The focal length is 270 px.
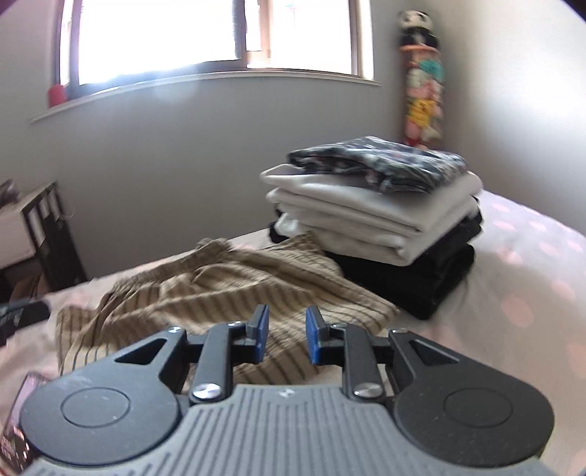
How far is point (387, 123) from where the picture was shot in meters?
1.60

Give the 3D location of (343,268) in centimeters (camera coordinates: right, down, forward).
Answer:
(7.8, 3.1, 38.1)

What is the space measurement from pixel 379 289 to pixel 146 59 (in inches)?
51.86

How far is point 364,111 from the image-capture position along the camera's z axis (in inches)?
58.30

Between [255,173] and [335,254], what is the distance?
1015mm

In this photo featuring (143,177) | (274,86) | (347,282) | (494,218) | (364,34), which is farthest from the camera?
(364,34)

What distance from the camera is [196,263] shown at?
0.923ft

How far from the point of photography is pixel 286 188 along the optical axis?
1.287 feet

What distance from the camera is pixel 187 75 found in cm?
96.0

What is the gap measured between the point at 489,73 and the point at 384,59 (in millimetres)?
714

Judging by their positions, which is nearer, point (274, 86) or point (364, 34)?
point (274, 86)

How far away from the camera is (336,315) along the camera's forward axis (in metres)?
0.23

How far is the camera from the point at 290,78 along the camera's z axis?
3.917 ft

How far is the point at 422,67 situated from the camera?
4.448 feet

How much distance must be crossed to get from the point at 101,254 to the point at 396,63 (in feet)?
6.83

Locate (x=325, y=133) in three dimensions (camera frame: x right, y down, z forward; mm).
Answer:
(202, -614, 1409)

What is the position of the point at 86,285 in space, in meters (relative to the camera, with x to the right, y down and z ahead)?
(-0.386, 0.075, 0.418)

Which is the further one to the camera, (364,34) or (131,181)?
(364,34)

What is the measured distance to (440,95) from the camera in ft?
4.62

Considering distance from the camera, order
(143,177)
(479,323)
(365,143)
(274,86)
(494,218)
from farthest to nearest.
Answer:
(274,86) > (143,177) > (494,218) > (365,143) > (479,323)

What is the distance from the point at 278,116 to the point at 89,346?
128.8 cm

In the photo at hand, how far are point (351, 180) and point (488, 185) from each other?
1671 millimetres

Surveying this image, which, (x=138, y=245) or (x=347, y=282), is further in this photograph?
(x=138, y=245)
